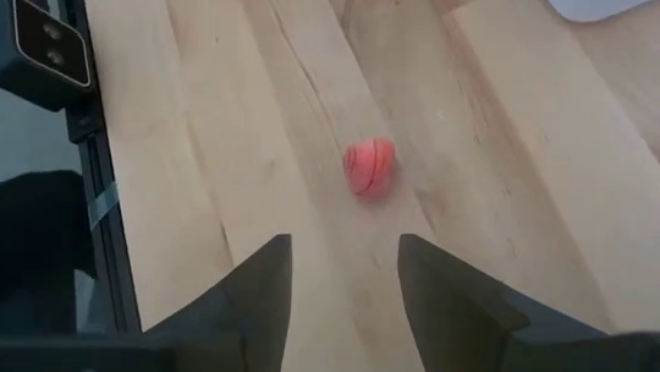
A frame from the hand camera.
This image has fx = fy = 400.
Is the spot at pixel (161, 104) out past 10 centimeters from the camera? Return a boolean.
True

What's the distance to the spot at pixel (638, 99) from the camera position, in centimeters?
Approx. 16.7 centimeters.

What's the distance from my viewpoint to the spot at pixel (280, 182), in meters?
Approx. 0.196 meters.

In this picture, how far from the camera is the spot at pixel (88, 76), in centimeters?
Approx. 22.6 centimeters.

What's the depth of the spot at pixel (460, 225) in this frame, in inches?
Approx. 6.8 inches.

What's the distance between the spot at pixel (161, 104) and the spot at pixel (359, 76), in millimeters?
Approx. 115 millimeters.

